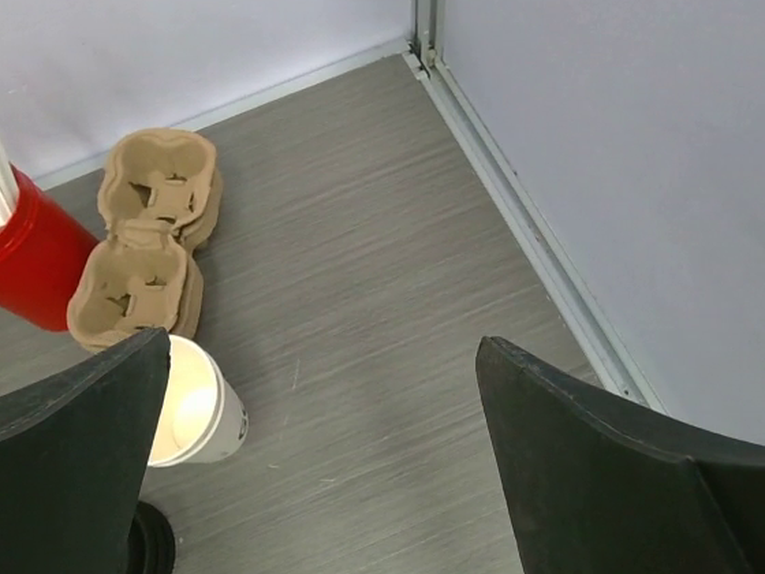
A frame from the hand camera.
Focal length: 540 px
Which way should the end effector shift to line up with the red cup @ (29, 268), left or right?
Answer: left
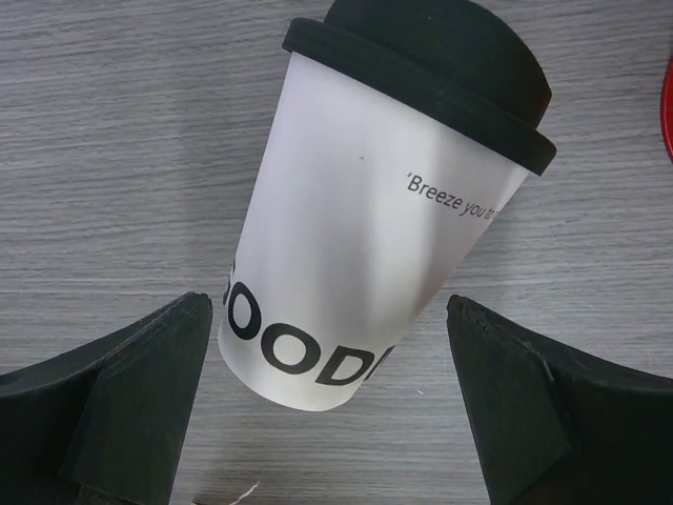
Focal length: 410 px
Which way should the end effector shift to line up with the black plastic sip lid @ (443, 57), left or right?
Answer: right
